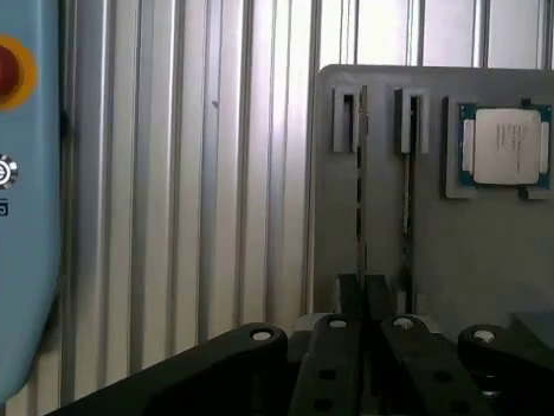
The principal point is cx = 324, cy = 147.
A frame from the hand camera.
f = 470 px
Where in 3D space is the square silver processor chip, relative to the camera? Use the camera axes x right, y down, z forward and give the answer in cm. (10.3, -0.7, 26.0)
